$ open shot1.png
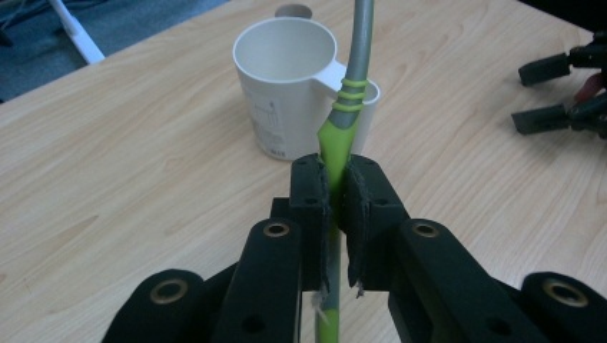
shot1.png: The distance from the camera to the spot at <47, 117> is 32.0 centimetres.
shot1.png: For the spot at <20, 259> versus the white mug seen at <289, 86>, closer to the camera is the white mug seen at <289, 86>.
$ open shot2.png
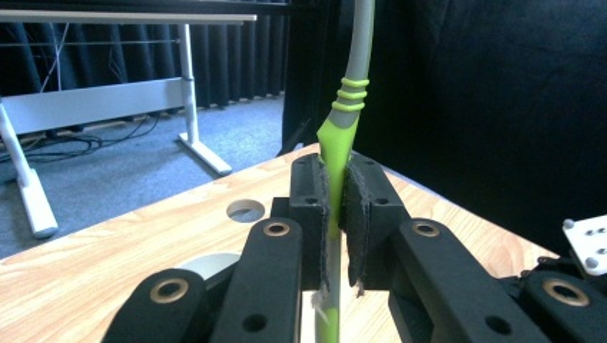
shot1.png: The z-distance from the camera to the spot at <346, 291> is 22.7 centimetres.
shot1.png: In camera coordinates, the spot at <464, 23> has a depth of 40.1 centimetres.
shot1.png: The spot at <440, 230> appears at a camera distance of 7.2 centimetres.
